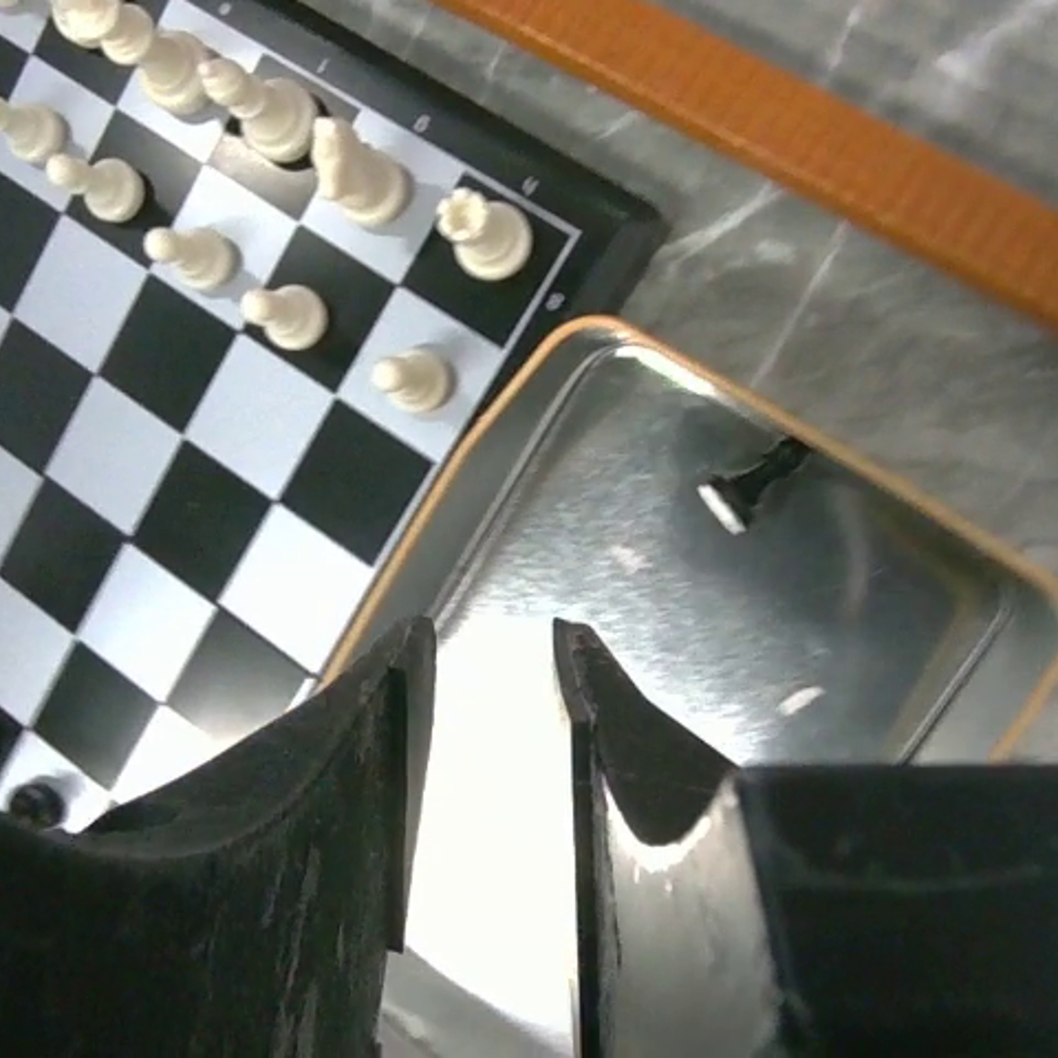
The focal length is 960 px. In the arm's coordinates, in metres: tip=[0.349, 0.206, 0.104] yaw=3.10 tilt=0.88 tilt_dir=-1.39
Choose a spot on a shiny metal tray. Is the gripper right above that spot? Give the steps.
Shiny metal tray: at (845, 633)
Spot straight below the gripper: (602, 591)
Error right in the image: about 0.058 m
Error up in the image: about -0.009 m
Image right, in the arm's axes = (cos(yaw), sin(yaw)) = (cos(3.10), sin(3.10)) = (-0.999, 0.042)
Image up, in the arm's axes = (-sin(yaw), cos(yaw)) = (-0.042, -0.999)
Move = error right * image right + error up * image up = 0.058 * (-0.999, 0.042) + (-0.009) * (-0.042, -0.999) = (-0.058, 0.011) m
Target = tip + move = (0.349, 0.206) + (-0.058, 0.011) = (0.291, 0.217) m
Distance to move = sqrt((-0.058)^2 + 0.011^2) = 0.059 m
Lined up (within 0.02 m)? 0.059 >= 0.02, so no
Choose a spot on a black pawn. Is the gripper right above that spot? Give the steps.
Black pawn: at (728, 490)
Spot straight below the gripper: (602, 591)
Error right in the image: about 0.031 m
Error up in the image: about 0.025 m
Image right, in the arm's axes = (cos(yaw), sin(yaw)) = (cos(3.10), sin(3.10)) = (-0.999, 0.042)
Image up, in the arm's axes = (-sin(yaw), cos(yaw)) = (-0.042, -0.999)
Move = error right * image right + error up * image up = 0.031 * (-0.999, 0.042) + 0.025 * (-0.042, -0.999) = (-0.032, -0.024) m
Target = tip + move = (0.349, 0.206) + (-0.032, -0.024) = (0.317, 0.182) m
Distance to move = sqrt((-0.032)^2 + (-0.024)^2) = 0.040 m
Lined up (within 0.02 m)? 0.040 >= 0.02, so no
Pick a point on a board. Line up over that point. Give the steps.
Board: at (1, 441)
Spot straight below the gripper: (602, 591)
Error right in the image: about -0.167 m
Error up in the image: about 0.039 m
Image right, in the arm's axes = (cos(yaw), sin(yaw)) = (cos(3.10), sin(3.10)) = (-0.999, 0.042)
Image up, in the arm's axes = (-sin(yaw), cos(yaw)) = (-0.042, -0.999)
Move = error right * image right + error up * image up = -0.167 * (-0.999, 0.042) + 0.039 * (-0.042, -0.999) = (0.165, -0.046) m
Target = tip + move = (0.349, 0.206) + (0.165, -0.046) = (0.514, 0.160) m
Distance to move = sqrt(0.165^2 + (-0.046)^2) = 0.171 m
Lined up to begin with (within 0.02 m)? 0.171 >= 0.02, so no
